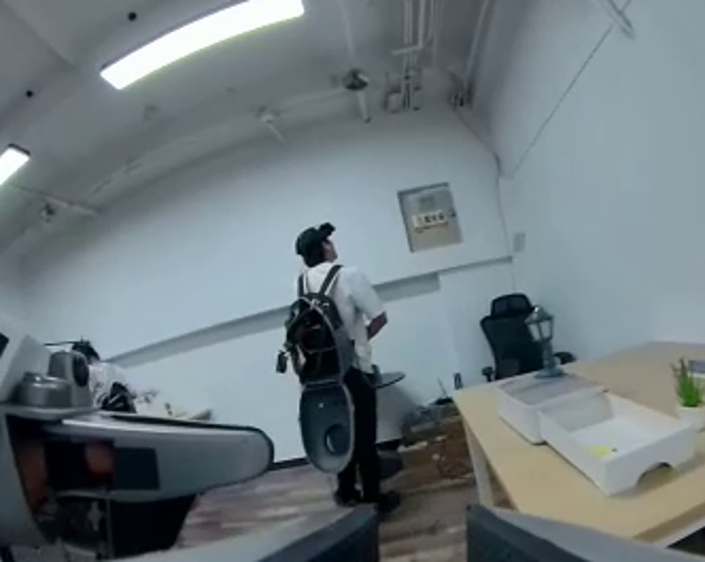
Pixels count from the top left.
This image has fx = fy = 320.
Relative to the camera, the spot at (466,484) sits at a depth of 1.6 meters.
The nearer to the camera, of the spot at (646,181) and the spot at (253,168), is the spot at (646,181).
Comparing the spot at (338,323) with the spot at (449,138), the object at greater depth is the spot at (449,138).
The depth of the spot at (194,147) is 3.0 meters.
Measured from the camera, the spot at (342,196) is 2.9 meters away.
